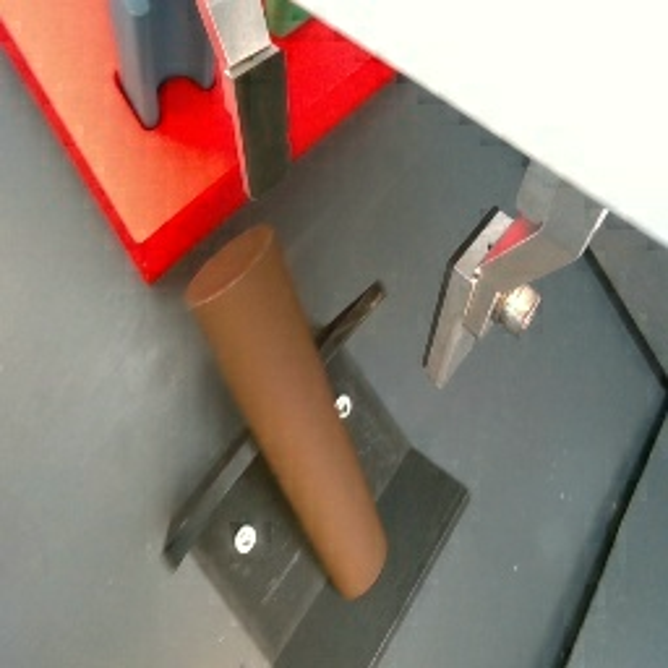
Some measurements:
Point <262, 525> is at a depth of 0.216 meters.
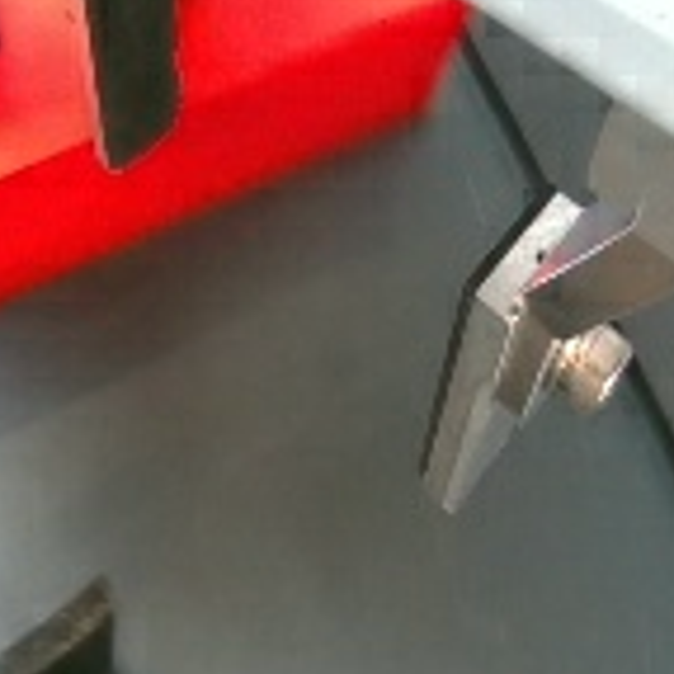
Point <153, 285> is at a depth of 0.251 meters.
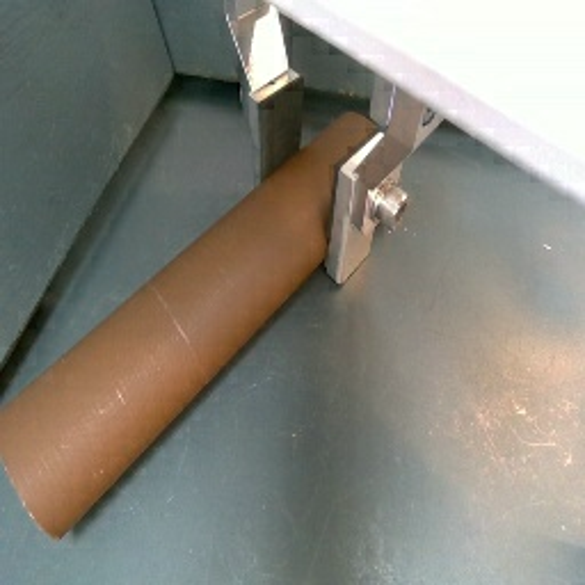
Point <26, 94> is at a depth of 0.141 meters.
